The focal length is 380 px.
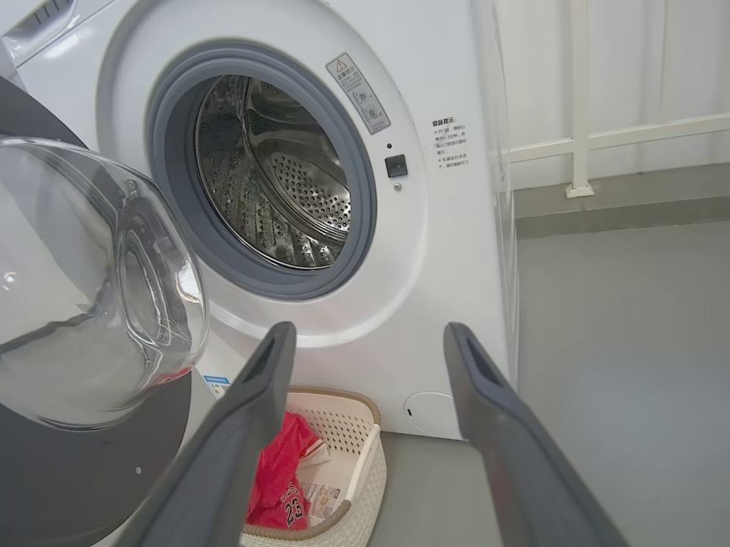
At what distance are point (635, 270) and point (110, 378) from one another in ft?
3.247

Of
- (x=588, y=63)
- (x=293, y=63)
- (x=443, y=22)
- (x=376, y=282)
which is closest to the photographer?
(x=443, y=22)

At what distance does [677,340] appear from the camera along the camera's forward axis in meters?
0.642

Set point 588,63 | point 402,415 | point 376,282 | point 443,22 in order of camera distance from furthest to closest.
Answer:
point 588,63
point 402,415
point 376,282
point 443,22

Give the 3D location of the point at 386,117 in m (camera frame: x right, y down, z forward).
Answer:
(0.021, -0.153, 0.363)

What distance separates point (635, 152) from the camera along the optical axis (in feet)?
3.460

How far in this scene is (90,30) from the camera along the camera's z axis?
0.393m

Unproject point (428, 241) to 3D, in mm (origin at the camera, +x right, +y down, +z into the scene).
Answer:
(67, -34, 401)

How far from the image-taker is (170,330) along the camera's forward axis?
36.2 cm

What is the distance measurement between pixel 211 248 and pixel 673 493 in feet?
2.245

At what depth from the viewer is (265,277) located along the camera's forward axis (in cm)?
55.6

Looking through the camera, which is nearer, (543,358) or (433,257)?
(433,257)

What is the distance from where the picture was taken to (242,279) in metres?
0.550

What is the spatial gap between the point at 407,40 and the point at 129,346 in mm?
361

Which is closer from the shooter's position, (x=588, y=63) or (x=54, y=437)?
(x=54, y=437)

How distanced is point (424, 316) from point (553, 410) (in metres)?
0.309

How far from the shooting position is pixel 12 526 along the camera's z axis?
212 millimetres

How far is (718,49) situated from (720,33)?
3.4 cm

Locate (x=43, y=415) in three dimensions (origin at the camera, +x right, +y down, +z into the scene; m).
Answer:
(-0.236, 0.105, 0.259)

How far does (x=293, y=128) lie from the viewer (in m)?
0.709

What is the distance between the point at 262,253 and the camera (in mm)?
596

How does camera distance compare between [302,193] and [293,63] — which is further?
[302,193]

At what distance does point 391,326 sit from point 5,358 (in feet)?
1.212
